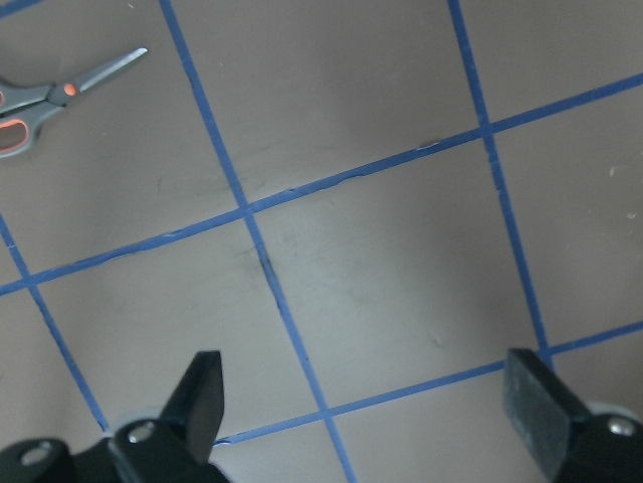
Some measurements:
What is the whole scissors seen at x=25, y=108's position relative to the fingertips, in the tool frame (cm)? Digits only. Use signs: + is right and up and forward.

[-30.0, 10.1, 29.4]

